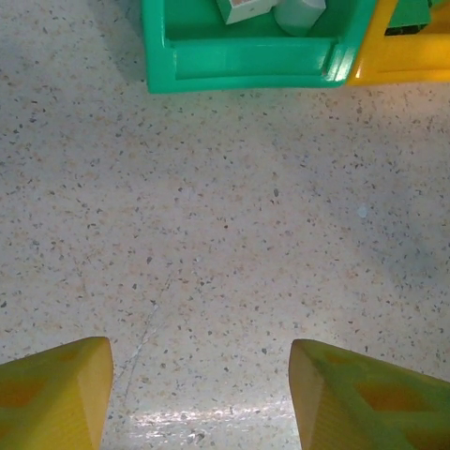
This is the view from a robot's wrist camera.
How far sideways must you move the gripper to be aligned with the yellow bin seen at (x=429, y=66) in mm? right by 137
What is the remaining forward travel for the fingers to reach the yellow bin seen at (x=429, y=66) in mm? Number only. 172
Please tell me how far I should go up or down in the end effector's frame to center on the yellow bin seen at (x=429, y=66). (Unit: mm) up by 59
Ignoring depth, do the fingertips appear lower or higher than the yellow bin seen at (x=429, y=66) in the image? lower
